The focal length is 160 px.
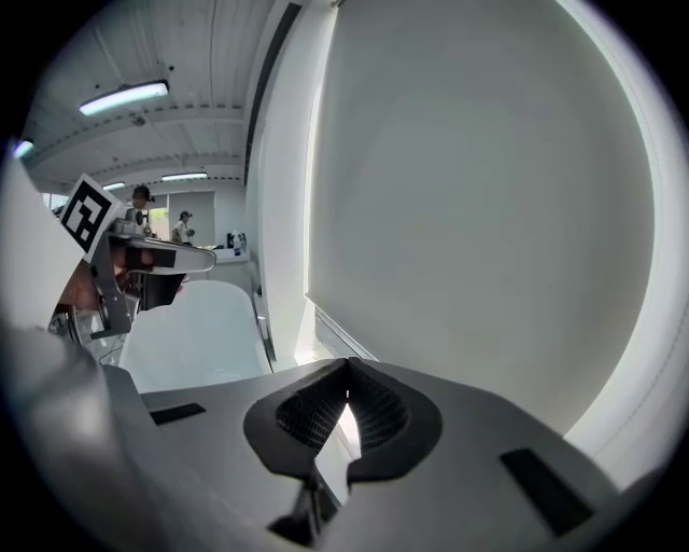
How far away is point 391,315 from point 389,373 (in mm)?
240

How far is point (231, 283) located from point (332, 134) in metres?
1.632

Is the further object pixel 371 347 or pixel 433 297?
pixel 371 347

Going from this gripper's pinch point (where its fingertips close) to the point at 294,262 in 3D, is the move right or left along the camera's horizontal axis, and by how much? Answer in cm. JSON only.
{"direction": "left", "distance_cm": 20.9}

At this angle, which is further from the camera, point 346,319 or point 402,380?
point 346,319

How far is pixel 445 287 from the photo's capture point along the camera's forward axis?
0.721 ft

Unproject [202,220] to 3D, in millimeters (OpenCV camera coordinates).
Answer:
(-5295, -2063, 4663)

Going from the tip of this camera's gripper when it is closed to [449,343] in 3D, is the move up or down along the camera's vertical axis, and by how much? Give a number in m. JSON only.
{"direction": "down", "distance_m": 0.048}

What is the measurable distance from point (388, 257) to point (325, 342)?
2.176ft

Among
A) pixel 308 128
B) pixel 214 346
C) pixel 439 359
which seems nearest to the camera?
pixel 439 359

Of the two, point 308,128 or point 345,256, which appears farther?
point 308,128

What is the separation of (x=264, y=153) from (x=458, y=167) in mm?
657

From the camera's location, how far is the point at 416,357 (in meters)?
0.261

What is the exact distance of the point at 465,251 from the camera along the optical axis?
191 mm

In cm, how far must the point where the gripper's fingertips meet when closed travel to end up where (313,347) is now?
78.5

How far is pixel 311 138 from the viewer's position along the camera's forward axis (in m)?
0.541

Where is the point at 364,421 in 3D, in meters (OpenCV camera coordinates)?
(0.011, 0.090, 0.082)

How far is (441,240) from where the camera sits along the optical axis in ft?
0.718

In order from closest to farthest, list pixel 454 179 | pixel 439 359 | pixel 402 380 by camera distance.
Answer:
pixel 402 380, pixel 454 179, pixel 439 359

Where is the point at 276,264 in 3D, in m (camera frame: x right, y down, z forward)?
(-0.278, -0.047, 0.608)

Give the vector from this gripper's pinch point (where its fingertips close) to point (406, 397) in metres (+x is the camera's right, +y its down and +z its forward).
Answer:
(0.032, -0.001, -0.048)

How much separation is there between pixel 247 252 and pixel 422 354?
177.8 centimetres

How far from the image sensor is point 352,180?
1.238ft

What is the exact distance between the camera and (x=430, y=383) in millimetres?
65

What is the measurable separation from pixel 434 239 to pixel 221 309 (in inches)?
45.01

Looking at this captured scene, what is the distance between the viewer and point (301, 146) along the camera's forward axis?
21.24 inches

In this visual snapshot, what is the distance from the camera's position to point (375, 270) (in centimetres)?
34.1
